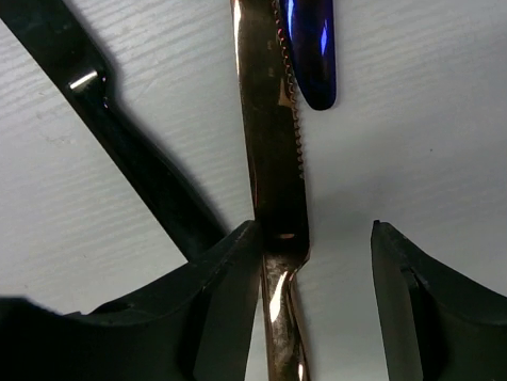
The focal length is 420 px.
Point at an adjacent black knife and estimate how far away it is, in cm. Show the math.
Pixel: (105, 121)
Endpoints: (69, 101), (111, 69)
Apparent span = sqrt((111 - 69)^2 + (101 - 69)^2) = 53 px
Actual span: about 1.7 cm
Distance = focal length * actual span / apparent span = 420 * 1.7 / 53 = 13.5 cm
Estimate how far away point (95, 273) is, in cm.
15.8
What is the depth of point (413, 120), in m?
0.147
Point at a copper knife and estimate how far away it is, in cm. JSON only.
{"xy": [265, 110], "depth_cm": 14.2}
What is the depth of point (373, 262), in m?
0.148
